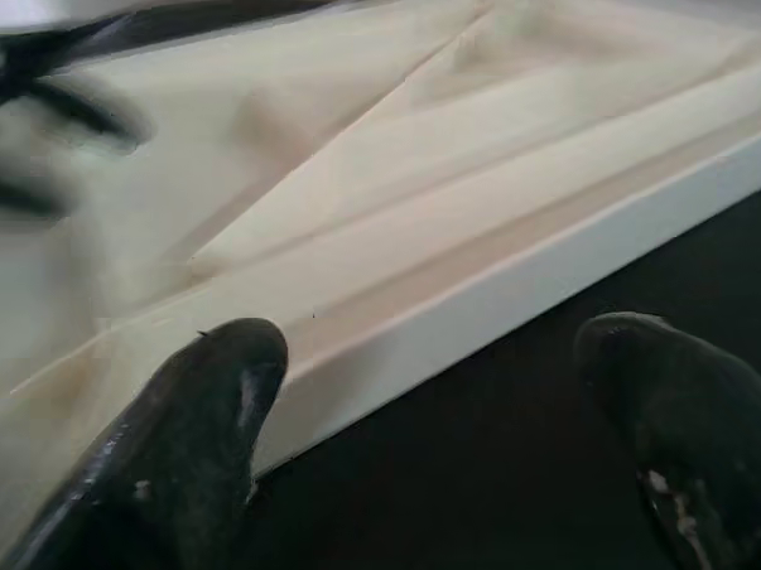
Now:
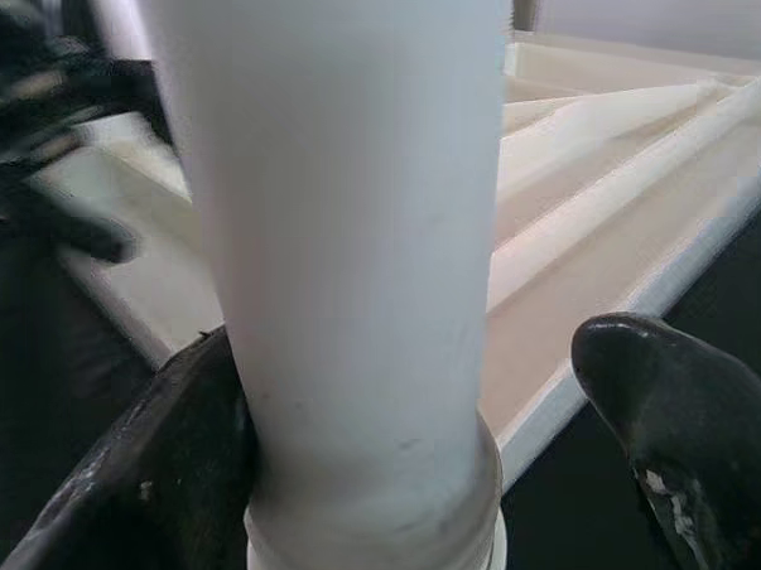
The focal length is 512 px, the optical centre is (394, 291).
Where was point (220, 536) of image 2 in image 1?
on the gripper
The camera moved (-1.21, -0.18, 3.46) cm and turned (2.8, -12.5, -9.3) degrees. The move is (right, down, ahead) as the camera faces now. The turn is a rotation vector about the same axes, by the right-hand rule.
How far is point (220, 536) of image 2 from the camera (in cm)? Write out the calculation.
Match in image 1: it moves with the camera, so can't triangulate
Depth ≈ 6.4 cm
